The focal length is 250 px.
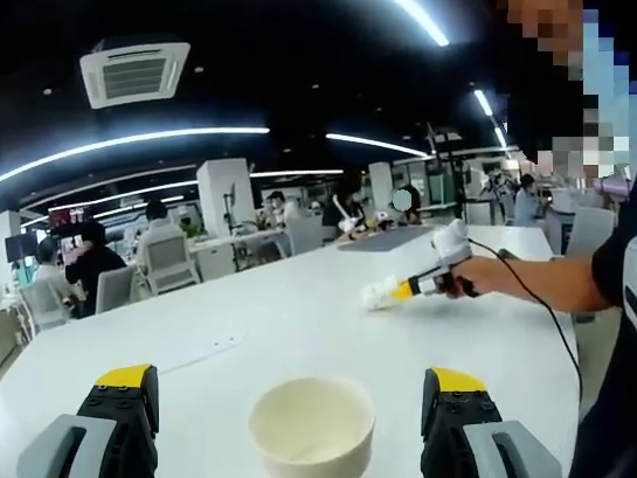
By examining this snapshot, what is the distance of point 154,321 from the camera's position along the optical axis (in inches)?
22.80

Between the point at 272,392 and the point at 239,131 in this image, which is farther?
the point at 239,131

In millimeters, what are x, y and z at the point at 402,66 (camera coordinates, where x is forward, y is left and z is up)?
(2506, -1138, 2250)

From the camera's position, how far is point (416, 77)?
9.121 ft

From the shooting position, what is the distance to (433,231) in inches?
55.91

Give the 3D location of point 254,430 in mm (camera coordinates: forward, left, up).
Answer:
(104, 33, -106)

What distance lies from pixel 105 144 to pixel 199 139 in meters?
1.845

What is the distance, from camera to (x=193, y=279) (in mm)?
2263

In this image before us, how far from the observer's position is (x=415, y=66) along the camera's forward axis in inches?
97.36

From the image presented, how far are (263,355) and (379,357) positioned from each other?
200 millimetres

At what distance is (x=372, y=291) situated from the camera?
0.508 metres

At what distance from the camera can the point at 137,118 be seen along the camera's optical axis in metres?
2.415

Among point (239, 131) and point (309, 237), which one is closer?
point (309, 237)

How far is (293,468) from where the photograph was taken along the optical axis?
0.080 meters

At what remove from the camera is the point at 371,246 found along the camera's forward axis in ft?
4.136

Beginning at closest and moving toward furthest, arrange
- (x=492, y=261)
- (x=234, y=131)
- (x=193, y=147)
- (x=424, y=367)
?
(x=424, y=367) → (x=492, y=261) → (x=234, y=131) → (x=193, y=147)

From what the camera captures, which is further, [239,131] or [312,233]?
[239,131]

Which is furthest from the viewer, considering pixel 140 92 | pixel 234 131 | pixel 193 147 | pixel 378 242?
pixel 193 147

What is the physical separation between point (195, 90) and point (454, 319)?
3263 mm

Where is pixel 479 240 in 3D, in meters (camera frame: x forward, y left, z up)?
(1.020, -0.786, 0.011)

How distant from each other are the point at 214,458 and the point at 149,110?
141.33 inches

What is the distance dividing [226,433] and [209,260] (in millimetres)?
2770

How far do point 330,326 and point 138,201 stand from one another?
626.5cm
